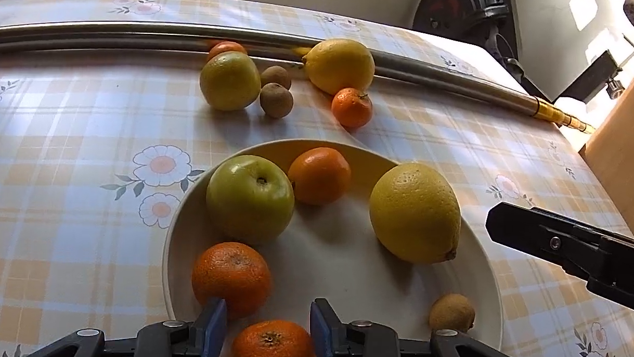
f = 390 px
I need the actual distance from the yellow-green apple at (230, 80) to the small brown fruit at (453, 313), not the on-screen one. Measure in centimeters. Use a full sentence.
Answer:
A string stretched from the yellow-green apple at (230, 80) to the small brown fruit at (453, 313) would measure 22 cm.
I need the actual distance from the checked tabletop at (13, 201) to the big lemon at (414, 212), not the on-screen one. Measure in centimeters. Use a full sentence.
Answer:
A string stretched from the checked tabletop at (13, 201) to the big lemon at (414, 212) would measure 25 cm.
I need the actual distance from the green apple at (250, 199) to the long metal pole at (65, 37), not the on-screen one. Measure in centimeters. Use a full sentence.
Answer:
A string stretched from the green apple at (250, 199) to the long metal pole at (65, 37) would measure 27 cm.
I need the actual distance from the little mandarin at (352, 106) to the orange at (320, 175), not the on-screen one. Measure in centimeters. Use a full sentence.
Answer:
A string stretched from the little mandarin at (352, 106) to the orange at (320, 175) would measure 11 cm.
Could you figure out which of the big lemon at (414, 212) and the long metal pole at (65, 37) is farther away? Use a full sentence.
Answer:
Measured from the camera, the farther of the big lemon at (414, 212) and the long metal pole at (65, 37) is the long metal pole.
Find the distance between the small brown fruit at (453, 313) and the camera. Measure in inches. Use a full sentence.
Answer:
The camera is separated from the small brown fruit at (453, 313) by 8 in.
